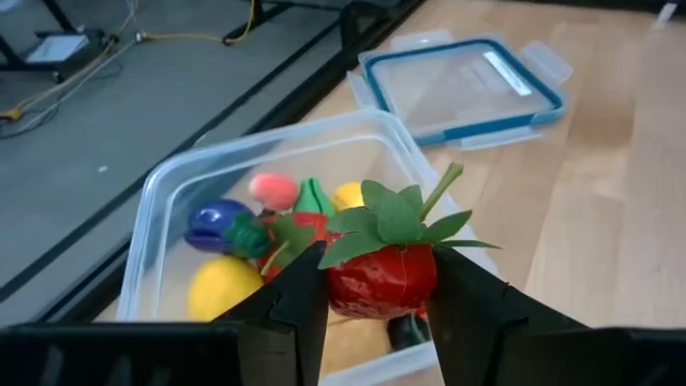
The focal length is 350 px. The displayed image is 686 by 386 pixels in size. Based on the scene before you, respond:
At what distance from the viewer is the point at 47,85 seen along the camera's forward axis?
231.4 centimetres

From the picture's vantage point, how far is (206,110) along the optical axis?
194.6cm

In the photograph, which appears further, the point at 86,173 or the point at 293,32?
the point at 293,32

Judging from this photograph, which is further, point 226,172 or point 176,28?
point 176,28

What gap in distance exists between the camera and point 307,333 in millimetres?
63

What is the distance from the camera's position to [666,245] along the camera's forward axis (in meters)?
0.23

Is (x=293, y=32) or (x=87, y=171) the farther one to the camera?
(x=293, y=32)

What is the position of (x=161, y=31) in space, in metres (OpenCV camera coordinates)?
(-1.516, -1.357, 2.819)

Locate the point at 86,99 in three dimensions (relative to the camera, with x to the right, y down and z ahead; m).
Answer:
(-1.649, -0.622, 2.179)

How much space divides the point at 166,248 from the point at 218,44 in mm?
2737

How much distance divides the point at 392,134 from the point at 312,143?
0.185 feet

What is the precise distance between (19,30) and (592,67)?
12.603 feet

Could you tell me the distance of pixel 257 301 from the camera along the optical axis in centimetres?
6.7

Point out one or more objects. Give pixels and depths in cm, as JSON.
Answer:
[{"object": "red toy strawberry", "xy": [382, 281], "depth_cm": 8.3}]

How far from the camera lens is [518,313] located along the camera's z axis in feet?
0.20

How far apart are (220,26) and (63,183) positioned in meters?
1.77

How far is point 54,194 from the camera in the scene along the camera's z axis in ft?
5.22

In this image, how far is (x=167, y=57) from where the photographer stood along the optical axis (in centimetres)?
248.5
